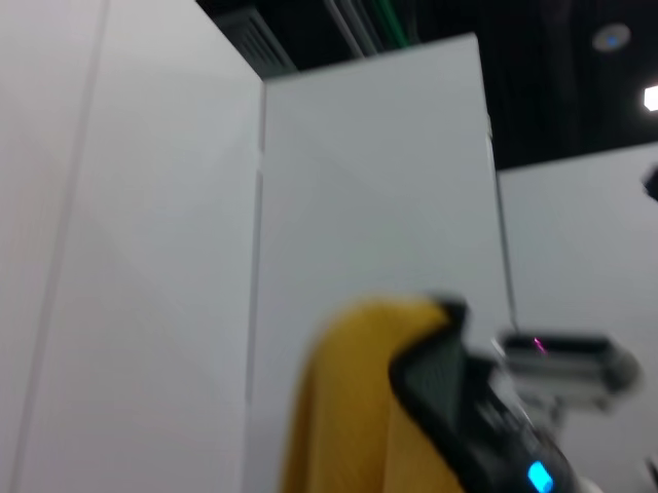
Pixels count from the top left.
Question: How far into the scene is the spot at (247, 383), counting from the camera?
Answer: Depth: 101.5 cm.

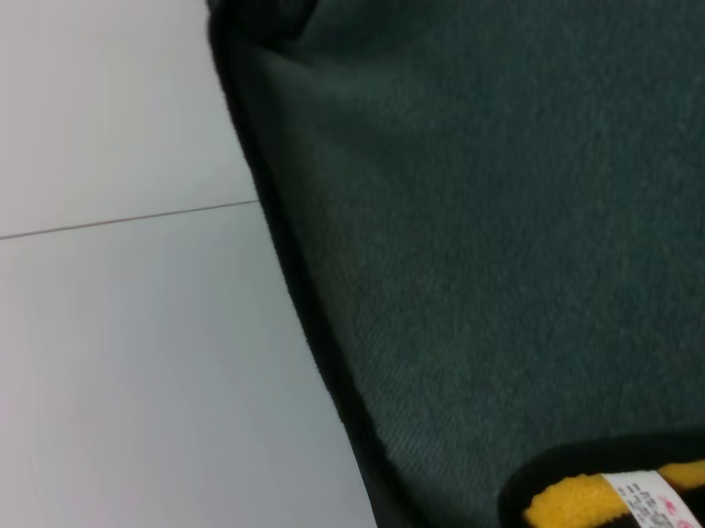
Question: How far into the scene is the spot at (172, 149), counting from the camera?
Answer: Depth: 49.7 cm.

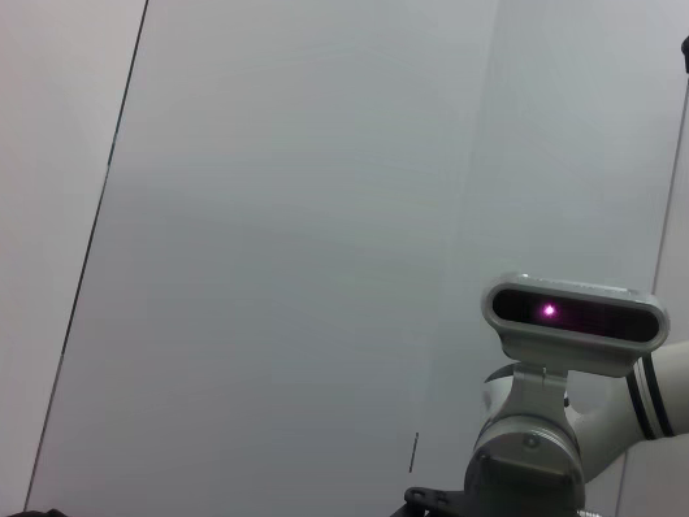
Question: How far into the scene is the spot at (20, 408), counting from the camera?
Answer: Depth: 73.0 cm.

